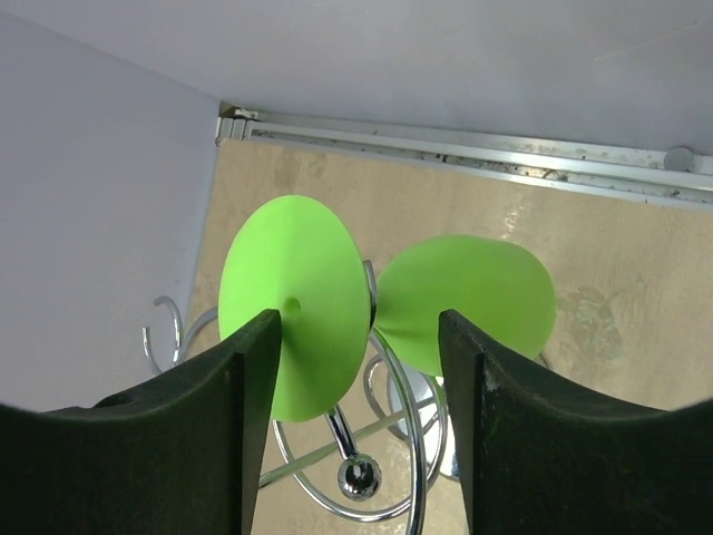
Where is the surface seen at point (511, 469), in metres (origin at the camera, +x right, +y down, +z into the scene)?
(0.026, 0.035, 0.077)

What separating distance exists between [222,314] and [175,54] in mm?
406

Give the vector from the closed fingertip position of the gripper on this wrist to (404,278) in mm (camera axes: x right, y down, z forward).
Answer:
(19, -14, 46)

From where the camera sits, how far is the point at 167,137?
1.934 ft

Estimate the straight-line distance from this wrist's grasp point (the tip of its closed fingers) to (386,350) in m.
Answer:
0.036

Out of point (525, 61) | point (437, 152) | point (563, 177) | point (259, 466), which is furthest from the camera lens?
point (437, 152)

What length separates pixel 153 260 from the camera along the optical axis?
2.034 feet

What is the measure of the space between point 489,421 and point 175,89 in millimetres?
626

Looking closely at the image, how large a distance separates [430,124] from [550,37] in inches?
7.92

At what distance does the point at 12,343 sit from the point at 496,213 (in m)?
0.571

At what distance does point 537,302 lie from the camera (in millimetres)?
226

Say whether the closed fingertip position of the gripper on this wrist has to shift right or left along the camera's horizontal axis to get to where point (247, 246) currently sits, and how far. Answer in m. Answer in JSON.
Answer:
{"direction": "left", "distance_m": 0.041}

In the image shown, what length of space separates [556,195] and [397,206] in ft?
0.486

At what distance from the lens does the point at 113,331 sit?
1.982ft

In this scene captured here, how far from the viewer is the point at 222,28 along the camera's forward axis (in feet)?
1.163

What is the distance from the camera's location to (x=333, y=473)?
1.542 feet

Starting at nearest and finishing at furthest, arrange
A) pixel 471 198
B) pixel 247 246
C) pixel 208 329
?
pixel 247 246 < pixel 471 198 < pixel 208 329

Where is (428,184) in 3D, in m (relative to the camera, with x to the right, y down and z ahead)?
(0.061, -0.083, 0.411)

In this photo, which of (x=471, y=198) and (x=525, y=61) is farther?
(x=471, y=198)

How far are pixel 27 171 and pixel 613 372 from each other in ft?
2.012

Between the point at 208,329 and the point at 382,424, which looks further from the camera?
the point at 208,329

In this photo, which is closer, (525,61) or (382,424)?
(382,424)

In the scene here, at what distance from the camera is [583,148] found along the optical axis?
36.3cm

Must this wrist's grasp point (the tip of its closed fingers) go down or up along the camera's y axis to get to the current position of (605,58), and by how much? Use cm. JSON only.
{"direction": "up", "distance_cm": 14.0}

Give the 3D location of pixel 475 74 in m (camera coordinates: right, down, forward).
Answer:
(0.081, -0.145, 0.316)

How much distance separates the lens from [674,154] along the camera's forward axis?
326 mm

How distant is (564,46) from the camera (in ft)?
0.825
